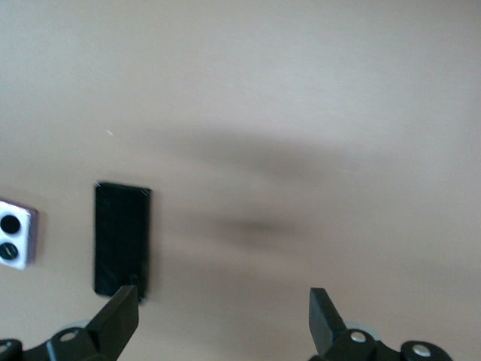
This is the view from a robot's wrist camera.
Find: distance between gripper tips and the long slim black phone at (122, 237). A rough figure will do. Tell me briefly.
25 centimetres.

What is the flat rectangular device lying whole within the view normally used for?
Making calls and using apps

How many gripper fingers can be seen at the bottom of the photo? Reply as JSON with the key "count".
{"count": 2}

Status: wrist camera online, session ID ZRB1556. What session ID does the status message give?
The session ID is ZRB1556.

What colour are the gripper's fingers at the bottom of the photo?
The gripper's fingers are black.

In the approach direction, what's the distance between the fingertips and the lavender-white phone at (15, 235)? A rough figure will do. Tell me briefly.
22 centimetres more.

